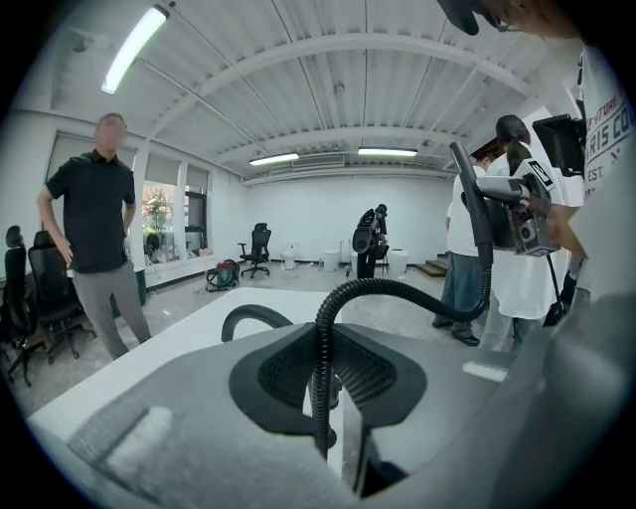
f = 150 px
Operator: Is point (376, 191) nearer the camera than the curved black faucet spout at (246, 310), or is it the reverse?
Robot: the curved black faucet spout at (246, 310)
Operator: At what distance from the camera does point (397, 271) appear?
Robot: around 328.7 cm
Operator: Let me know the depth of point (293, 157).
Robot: around 284.2 cm
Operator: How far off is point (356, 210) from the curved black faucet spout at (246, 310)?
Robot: around 392.7 cm
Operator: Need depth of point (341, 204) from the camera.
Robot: around 386.2 cm
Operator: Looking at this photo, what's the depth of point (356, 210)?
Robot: around 381.7 cm
